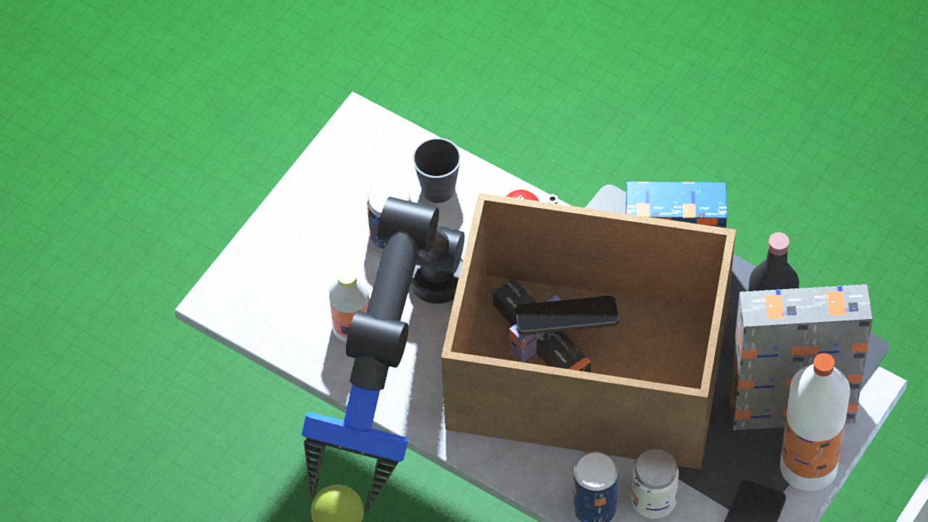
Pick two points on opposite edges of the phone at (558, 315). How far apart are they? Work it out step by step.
True size ≈ 15.6 cm
Edges: (516, 320), (617, 310)
Size in pixels = √((617 − 516)² + (320 − 310)²) = 101 px
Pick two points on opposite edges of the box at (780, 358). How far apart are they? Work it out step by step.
True size ≈ 19.9 cm
Edges: (733, 361), (867, 353)
Size in pixels = √((867 − 733)² + (361 − 353)²) = 134 px
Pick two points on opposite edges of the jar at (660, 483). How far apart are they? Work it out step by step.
True size ≈ 6.8 cm
Edges: (632, 482), (677, 484)
Size in pixels = √((677 − 632)² + (484 − 482)²) = 45 px
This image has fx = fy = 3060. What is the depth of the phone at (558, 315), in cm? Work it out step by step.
Distance = focal length × true size / size in pixels = 3060 × 15.6 / 101 = 472.6 cm
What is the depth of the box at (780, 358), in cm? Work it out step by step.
Distance = focal length × true size / size in pixels = 3060 × 19.9 / 134 = 454.4 cm
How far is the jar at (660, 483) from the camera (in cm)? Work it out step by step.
Distance = focal length × true size / size in pixels = 3060 × 6.8 / 45 = 462.4 cm
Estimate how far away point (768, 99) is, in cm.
591.9
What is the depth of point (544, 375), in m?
4.540
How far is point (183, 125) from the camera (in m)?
5.918
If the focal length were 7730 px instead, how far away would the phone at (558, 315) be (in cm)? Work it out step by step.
Distance = focal length × true size / size in pixels = 7730 × 15.6 / 101 = 1193.9 cm
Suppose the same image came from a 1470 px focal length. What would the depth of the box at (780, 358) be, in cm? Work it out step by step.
Distance = focal length × true size / size in pixels = 1470 × 19.9 / 134 = 218.3 cm
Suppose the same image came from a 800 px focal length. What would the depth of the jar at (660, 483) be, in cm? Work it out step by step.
Distance = focal length × true size / size in pixels = 800 × 6.8 / 45 = 120.9 cm
